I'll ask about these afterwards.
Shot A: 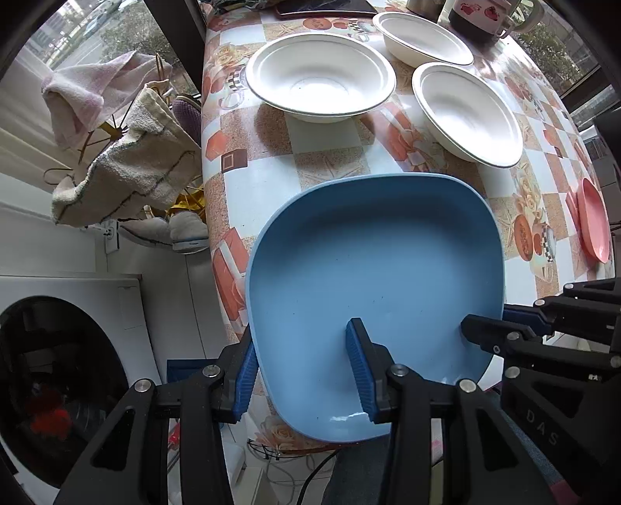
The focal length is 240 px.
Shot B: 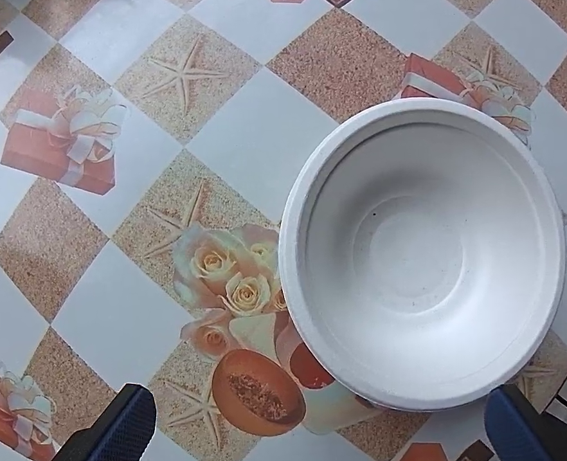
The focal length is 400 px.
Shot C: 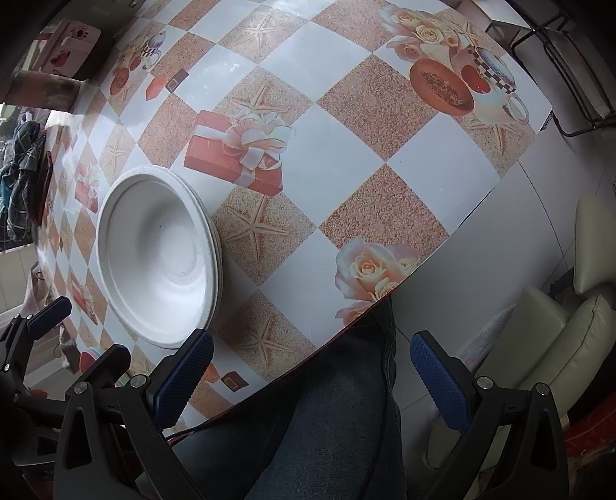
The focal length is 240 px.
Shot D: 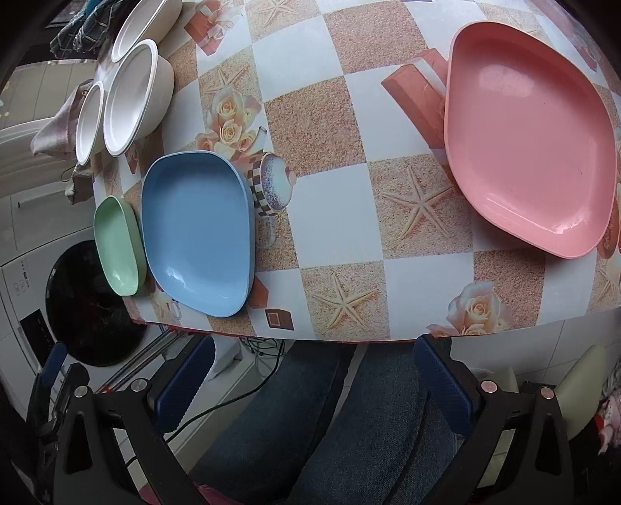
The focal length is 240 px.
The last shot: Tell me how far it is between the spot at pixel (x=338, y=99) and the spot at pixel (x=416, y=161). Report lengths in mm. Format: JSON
{"answer_mm": 64}

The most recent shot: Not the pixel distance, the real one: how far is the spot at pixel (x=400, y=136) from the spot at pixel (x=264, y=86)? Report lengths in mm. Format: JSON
{"answer_mm": 107}

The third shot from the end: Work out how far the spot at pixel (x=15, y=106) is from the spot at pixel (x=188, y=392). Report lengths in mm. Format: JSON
{"answer_mm": 205}

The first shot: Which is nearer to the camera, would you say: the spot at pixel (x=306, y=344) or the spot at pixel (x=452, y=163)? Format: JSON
{"answer": "spot at pixel (x=306, y=344)"}

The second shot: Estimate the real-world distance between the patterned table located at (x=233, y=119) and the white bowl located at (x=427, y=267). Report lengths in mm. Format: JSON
{"answer_mm": 123}

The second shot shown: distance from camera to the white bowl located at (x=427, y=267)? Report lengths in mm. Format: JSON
{"answer_mm": 186}

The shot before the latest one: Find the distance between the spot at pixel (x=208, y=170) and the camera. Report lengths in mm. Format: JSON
{"answer_mm": 157}

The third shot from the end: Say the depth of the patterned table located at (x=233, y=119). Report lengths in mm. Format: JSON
{"answer_mm": 199}

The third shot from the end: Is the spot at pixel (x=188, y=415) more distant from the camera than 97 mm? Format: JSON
{"answer": true}

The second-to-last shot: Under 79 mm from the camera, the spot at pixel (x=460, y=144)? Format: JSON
{"answer": false}

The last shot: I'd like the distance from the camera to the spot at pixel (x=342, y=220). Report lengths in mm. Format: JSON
{"answer_mm": 157}

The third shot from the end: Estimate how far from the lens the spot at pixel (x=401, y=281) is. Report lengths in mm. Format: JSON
{"answer_mm": 185}

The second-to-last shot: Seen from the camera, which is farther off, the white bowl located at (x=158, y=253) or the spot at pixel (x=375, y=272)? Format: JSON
{"answer": "white bowl located at (x=158, y=253)"}

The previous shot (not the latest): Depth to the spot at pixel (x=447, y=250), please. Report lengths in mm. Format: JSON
{"answer_mm": 631}

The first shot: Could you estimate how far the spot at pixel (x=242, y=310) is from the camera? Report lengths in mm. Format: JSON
{"answer_mm": 173}

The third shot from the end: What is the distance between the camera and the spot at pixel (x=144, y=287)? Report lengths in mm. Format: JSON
{"answer_mm": 191}

